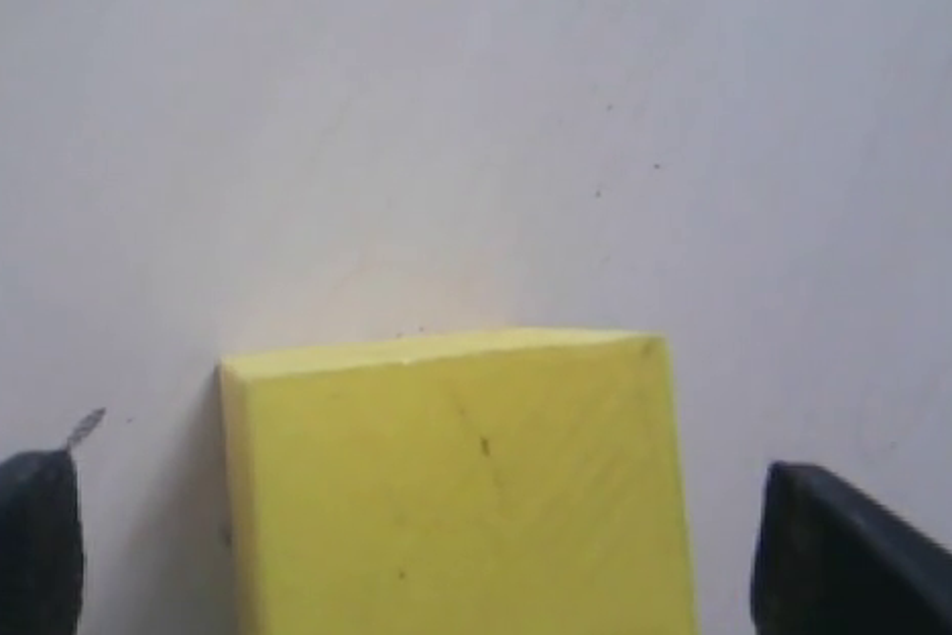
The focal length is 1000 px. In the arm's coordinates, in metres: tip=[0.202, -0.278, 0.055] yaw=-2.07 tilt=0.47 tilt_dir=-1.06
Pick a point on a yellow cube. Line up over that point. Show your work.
Yellow cube: at (468, 613)
Going straight down, the gripper lands at: (417, 516)
Error right in the picture ≈ 0.007 m
Error up in the picture ≈ -0.012 m
Picture right, in the arm's axes = (cos(yaw), sin(yaw)) = (cos(-2.07), sin(-2.07)) = (-0.479, -0.878)
Picture up, in the arm's axes = (-sin(yaw), cos(yaw)) = (0.878, -0.479)
Move = error right · picture right + error up · picture up = 0.007 · (-0.479, -0.878) + (-0.012) · (0.878, -0.479) = (-0.014, 0.000) m
Goal = tip + move = (0.202, -0.278) + (-0.014, 0.000) = (0.188, -0.278) m
Distance to move = √((-0.014)² + 0.000²) = 0.014 m
Lined up before moving (within 0.02 m)? 0.014 < 0.02, so yes
